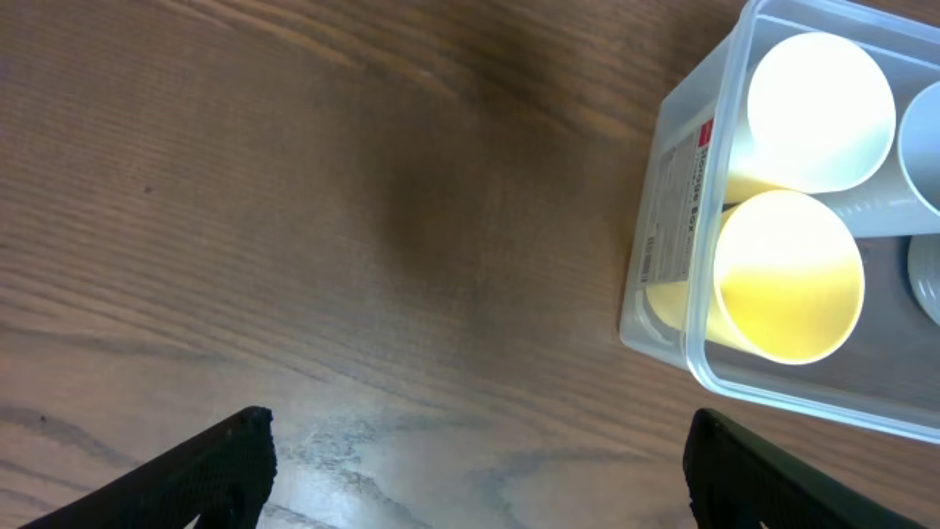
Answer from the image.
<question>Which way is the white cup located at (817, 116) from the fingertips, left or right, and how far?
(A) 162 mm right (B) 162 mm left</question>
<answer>A</answer>
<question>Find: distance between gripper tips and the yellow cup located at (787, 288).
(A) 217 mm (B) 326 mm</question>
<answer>A</answer>
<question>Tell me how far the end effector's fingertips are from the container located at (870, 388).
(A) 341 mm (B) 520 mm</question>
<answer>A</answer>
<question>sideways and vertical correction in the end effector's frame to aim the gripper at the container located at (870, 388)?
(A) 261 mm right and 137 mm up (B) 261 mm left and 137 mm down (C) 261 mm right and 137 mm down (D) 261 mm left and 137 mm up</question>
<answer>C</answer>
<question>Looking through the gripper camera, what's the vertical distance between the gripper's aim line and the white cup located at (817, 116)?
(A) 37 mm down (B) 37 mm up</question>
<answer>B</answer>
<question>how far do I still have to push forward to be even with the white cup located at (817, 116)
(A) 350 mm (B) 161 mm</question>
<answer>B</answer>
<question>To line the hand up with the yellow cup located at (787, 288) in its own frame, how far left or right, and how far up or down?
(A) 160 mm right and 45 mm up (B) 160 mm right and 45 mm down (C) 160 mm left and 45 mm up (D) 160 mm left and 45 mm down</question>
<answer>B</answer>
